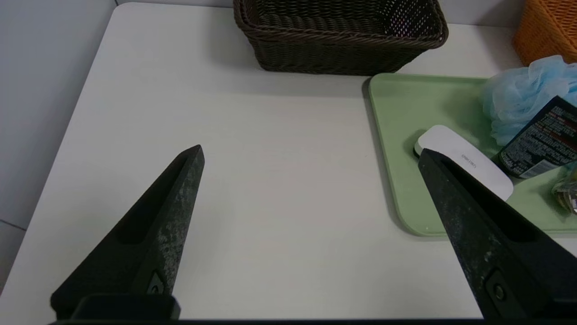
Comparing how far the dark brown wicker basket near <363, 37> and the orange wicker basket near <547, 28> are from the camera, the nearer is the dark brown wicker basket.
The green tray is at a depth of 45.1 cm.
